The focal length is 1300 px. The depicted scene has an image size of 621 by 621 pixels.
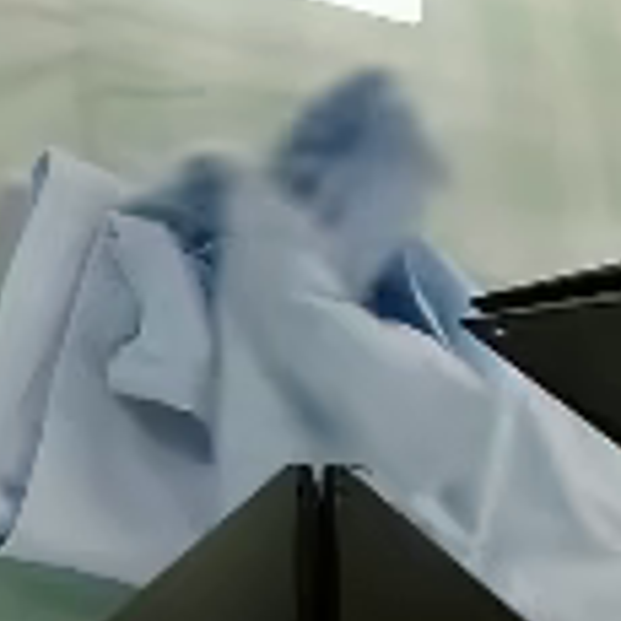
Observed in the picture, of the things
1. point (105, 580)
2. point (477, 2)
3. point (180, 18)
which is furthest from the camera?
point (477, 2)

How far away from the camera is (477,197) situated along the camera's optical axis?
619 mm

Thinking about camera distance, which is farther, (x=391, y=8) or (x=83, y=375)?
(x=391, y=8)

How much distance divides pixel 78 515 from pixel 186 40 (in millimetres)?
206

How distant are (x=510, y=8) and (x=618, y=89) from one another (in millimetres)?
85

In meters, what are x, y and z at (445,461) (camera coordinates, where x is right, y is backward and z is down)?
(0.057, -0.548, 0.064)

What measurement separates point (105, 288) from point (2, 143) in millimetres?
64

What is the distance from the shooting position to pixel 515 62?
0.67m

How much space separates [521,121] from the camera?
65.7 centimetres

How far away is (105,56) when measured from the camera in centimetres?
50.9

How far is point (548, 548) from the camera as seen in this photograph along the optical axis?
0.58m

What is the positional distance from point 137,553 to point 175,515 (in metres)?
0.02

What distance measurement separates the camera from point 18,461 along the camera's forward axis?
0.44 meters

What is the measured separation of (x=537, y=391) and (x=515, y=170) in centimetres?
11.4

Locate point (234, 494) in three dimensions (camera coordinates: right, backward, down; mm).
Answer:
(-28, -484, 69)

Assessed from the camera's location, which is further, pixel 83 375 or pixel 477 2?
pixel 477 2

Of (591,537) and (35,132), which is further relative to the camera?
(591,537)

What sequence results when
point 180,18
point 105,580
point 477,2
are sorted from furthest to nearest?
point 477,2, point 180,18, point 105,580

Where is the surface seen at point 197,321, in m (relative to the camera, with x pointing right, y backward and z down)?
(-0.043, -0.498, 0.004)

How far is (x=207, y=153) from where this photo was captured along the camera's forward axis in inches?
20.70

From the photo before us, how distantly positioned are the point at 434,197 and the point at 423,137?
0.100ft

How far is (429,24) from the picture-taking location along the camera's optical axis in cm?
63.6

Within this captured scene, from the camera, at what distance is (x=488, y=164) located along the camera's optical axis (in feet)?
2.07
